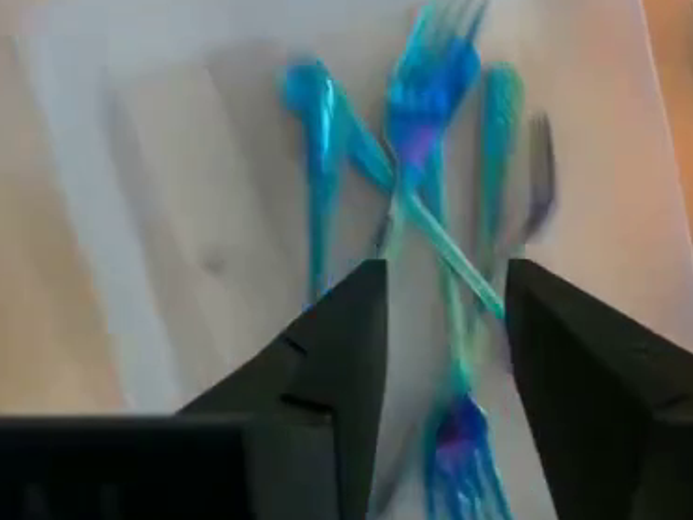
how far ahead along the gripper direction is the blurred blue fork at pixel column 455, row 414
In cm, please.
9.8cm along the approach axis.
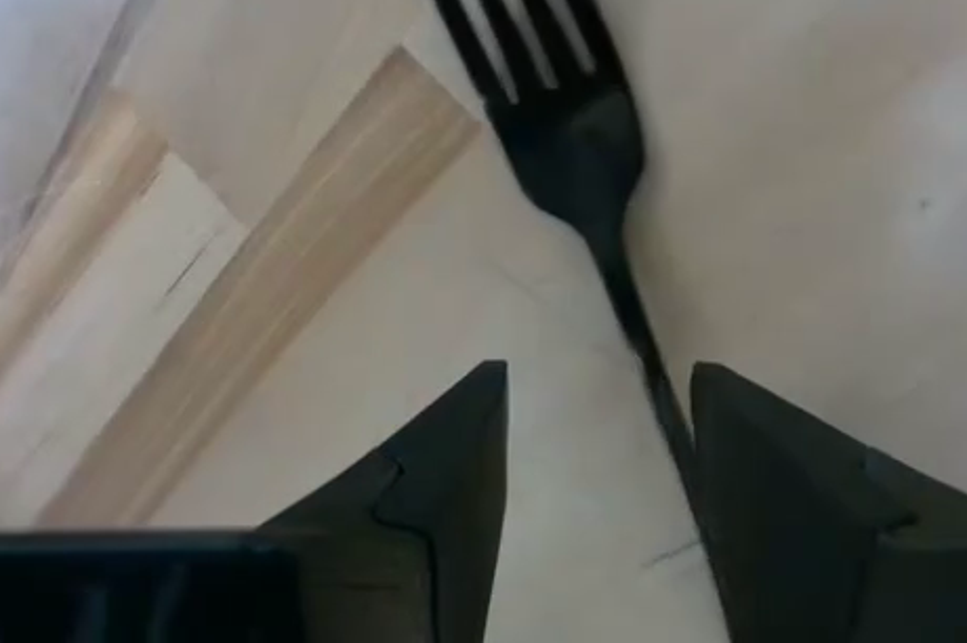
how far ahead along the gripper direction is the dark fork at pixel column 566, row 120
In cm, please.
2.6cm along the approach axis.
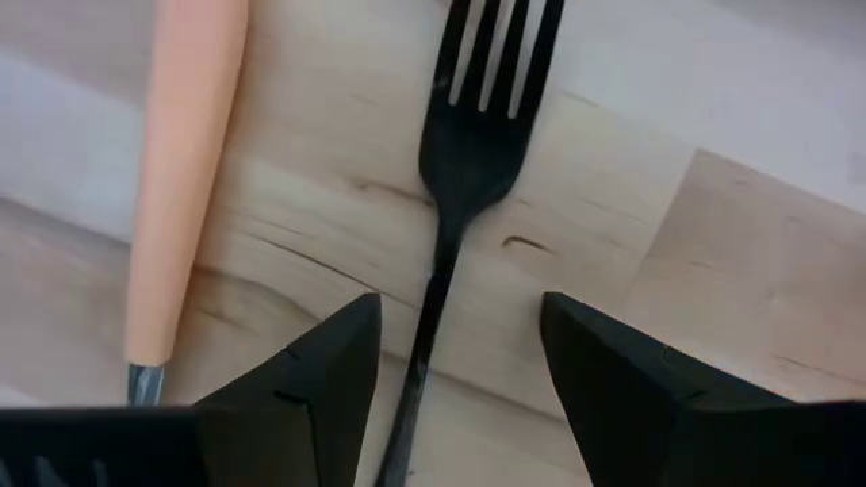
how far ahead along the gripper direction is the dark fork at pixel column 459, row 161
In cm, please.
0.9cm along the approach axis.
